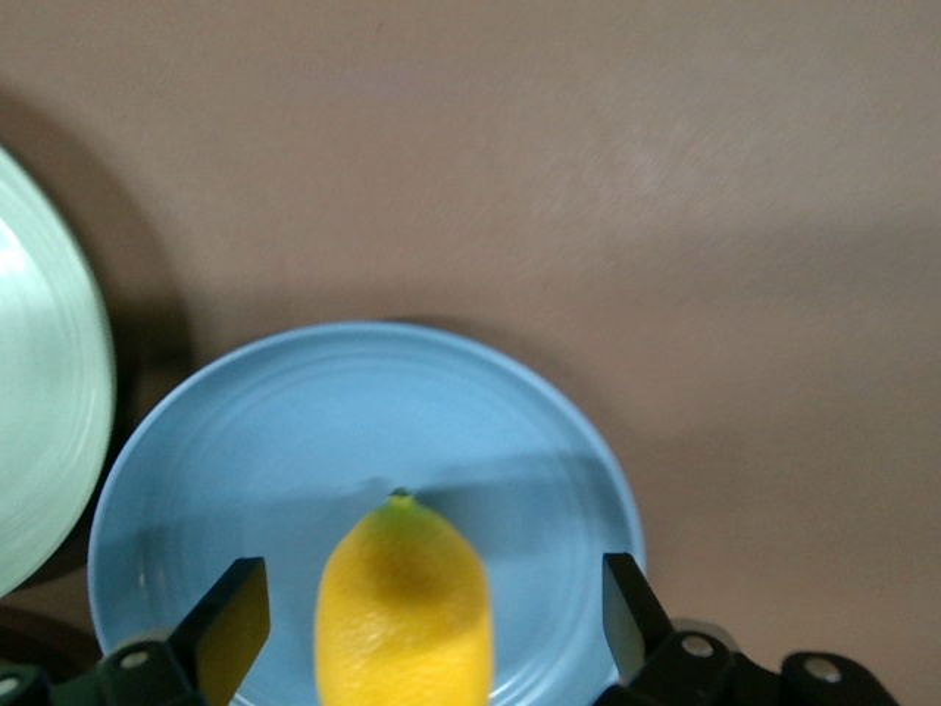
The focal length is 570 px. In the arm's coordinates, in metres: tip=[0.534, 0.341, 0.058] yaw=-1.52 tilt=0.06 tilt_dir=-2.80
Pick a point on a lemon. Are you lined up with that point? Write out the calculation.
Lemon: at (405, 612)
Going straight down, the gripper lands at: (439, 512)
Offset right in the picture ≈ -0.010 m
Offset up in the picture ≈ -0.018 m
Picture right, in the arm's axes = (cos(yaw), sin(yaw)) = (cos(-1.52), sin(-1.52)) = (0.051, -0.999)
Picture up, in the arm's axes = (-sin(yaw), cos(yaw)) = (0.999, 0.051)
Move = offset right × picture right + offset up × picture up = -0.010 × (0.051, -0.999) + (-0.018) × (0.999, 0.051) = (-0.018, 0.009) m
New position = tip + move = (0.534, 0.341) + (-0.018, 0.009) = (0.516, 0.350) m
Length of the move = √((-0.018)² + 0.009²) = 0.02012 m
Lined up (within 0.02 m)? 0.02012 ≥ 0.02, so no
